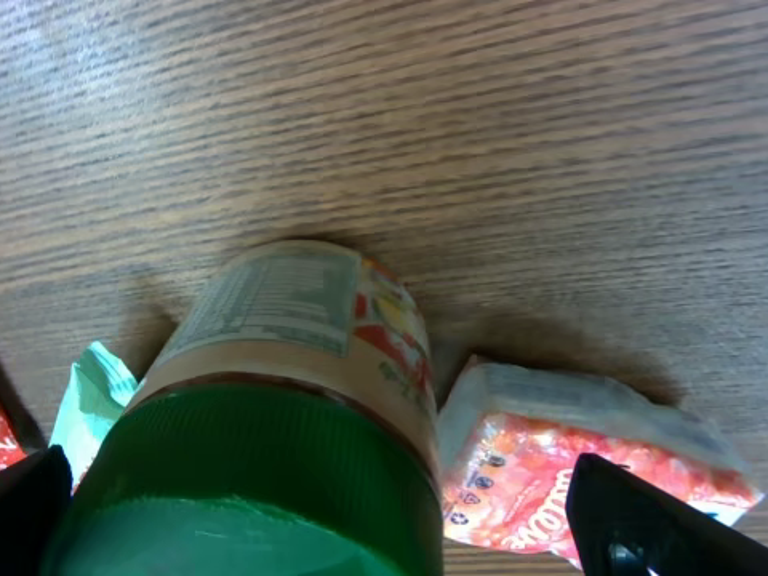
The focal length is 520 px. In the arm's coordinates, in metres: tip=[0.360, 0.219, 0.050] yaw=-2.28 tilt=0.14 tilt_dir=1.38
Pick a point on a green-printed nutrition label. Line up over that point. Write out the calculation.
Green-printed nutrition label: at (279, 298)
Where the gripper would land: (345, 304)
Error right in the image ≈ -0.012 m
Error up in the image ≈ 0.021 m
Image right, in the arm's axes = (cos(yaw), sin(yaw)) = (cos(-2.28), sin(-2.28)) = (-0.651, -0.759)
Image up, in the arm's axes = (-sin(yaw), cos(yaw)) = (0.759, -0.651)
Move = error right × image right + error up × image up = -0.012 × (-0.651, -0.759) + 0.021 × (0.759, -0.651) = (0.024, -0.005) m
Goal = tip + move = (0.360, 0.219) + (0.024, -0.005) = (0.384, 0.214) m
Distance to move = √(0.024² + (-0.005)²) = 0.025 m
Lined up to begin with (within 0.02 m)? 0.025 ≥ 0.02, so no
